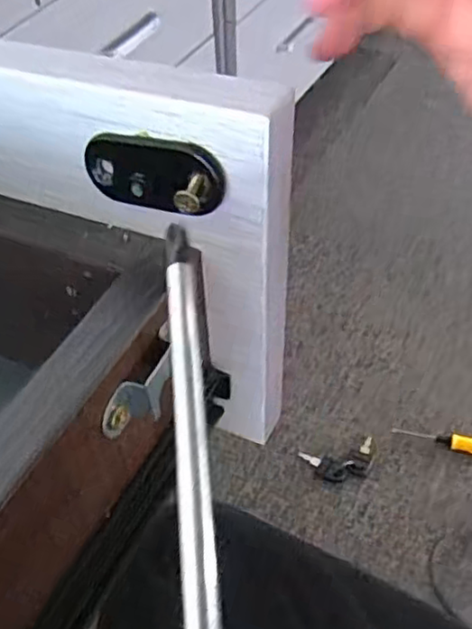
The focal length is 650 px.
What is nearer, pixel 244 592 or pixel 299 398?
pixel 244 592

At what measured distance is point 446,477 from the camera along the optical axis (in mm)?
663

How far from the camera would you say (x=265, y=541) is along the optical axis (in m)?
0.37

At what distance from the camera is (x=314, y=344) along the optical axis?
0.79 metres

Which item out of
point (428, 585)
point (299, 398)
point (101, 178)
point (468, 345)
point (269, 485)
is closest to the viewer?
point (101, 178)

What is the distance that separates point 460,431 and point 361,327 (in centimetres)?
17.7

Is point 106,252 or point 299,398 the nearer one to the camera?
point 106,252

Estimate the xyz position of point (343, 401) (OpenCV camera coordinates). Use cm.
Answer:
(11.8, 9.9, 73.3)

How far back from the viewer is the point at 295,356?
76.1cm

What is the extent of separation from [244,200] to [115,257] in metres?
0.04

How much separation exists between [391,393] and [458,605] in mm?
241

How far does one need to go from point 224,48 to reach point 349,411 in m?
0.47

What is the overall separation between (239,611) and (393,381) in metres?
0.46

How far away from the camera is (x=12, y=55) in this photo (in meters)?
0.19

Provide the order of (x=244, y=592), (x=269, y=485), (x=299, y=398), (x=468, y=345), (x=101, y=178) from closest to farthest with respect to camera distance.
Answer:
1. (x=101, y=178)
2. (x=244, y=592)
3. (x=269, y=485)
4. (x=299, y=398)
5. (x=468, y=345)

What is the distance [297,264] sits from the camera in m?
0.88

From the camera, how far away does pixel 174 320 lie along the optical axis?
0.396 ft

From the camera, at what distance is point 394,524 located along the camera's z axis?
0.63m

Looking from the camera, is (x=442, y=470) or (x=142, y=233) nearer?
(x=142, y=233)

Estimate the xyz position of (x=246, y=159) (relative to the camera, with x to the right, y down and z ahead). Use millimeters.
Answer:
(2, -37, 163)

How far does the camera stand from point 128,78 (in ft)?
0.57

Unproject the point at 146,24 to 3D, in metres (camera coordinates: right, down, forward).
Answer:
(-0.093, -0.294, 0.693)

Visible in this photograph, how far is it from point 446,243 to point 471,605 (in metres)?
0.55
